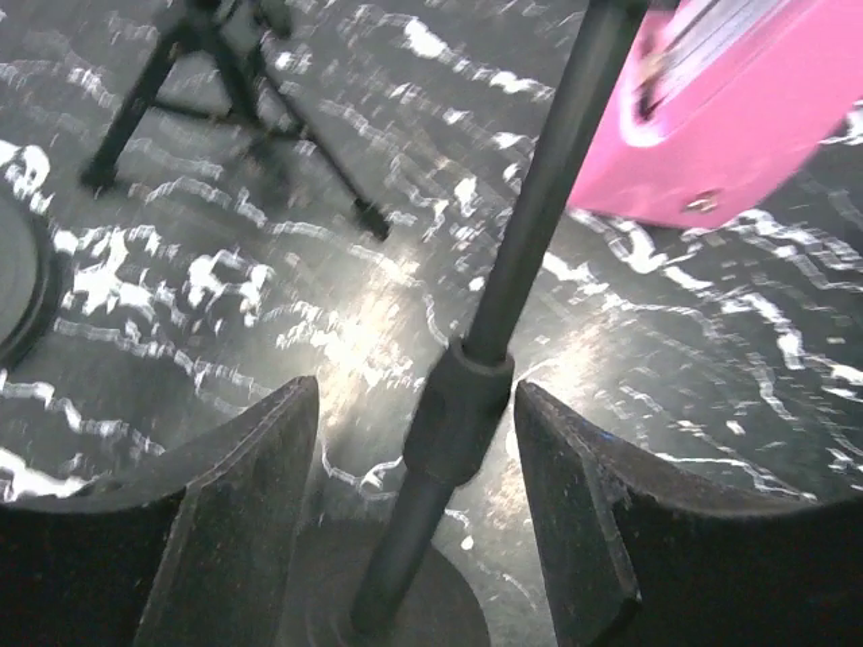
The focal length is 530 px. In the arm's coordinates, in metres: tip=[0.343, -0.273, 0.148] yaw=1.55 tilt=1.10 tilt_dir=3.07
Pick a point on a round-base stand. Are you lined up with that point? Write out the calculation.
Round-base stand: pixel (333, 545)
Where the gripper would land if it went straight down: (414, 392)
Gap right in the image ≈ -0.026 m
Gap up in the image ≈ -0.061 m
Image right, in the arm's axes = (cos(yaw), sin(yaw)) = (cos(1.55), sin(1.55)) = (0.021, 1.000)
Image up, in the arm's axes = (-sin(yaw), cos(yaw)) = (-1.000, 0.021)
Move = gap right × image right + gap up × image up = -0.026 × (0.021, 1.000) + (-0.061) × (-1.000, 0.021) = (0.060, -0.027) m
Goal = tip + move = (0.343, -0.273) + (0.060, -0.027) = (0.403, -0.300) m
Length of the move = √(0.060² + (-0.027)²) = 0.066 m
Lined up (within 0.02 m)? 0.066 ≥ 0.02, so no
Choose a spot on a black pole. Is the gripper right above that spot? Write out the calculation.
Black pole: pixel (465, 396)
Where the gripper would land if it went straight down: (414, 392)
Gap right in the image ≈ 0.010 m
Gap up in the image ≈ -0.004 m
Image right, in the arm's axes = (cos(yaw), sin(yaw)) = (cos(1.55), sin(1.55)) = (0.021, 1.000)
Image up, in the arm's axes = (-sin(yaw), cos(yaw)) = (-1.000, 0.021)
Move = gap right × image right + gap up × image up = 0.010 × (0.021, 1.000) + (-0.004) × (-1.000, 0.021) = (0.004, 0.010) m
Goal = tip + move = (0.343, -0.273) + (0.004, 0.010) = (0.347, -0.263) m
Length of the move = √(0.004² + 0.010²) = 0.011 m
Lined up (within 0.02 m)? 0.011 < 0.02, so yes
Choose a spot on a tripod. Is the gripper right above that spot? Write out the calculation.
Tripod: pixel (193, 26)
Where the gripper would land if it went straight down: (414, 392)
Gap right in the image ≈ -0.084 m
Gap up in the image ≈ 0.140 m
Image right, in the arm's axes = (cos(yaw), sin(yaw)) = (cos(1.55), sin(1.55)) = (0.021, 1.000)
Image up, in the arm's axes = (-sin(yaw), cos(yaw)) = (-1.000, 0.021)
Move = gap right × image right + gap up × image up = -0.084 × (0.021, 1.000) + 0.140 × (-1.000, 0.021) = (-0.142, -0.081) m
Goal = tip + move = (0.343, -0.273) + (-0.142, -0.081) = (0.201, -0.354) m
Length of the move = √((-0.142)² + (-0.081)²) = 0.163 m
Lined up (within 0.02 m)? 0.163 ≥ 0.02, so no
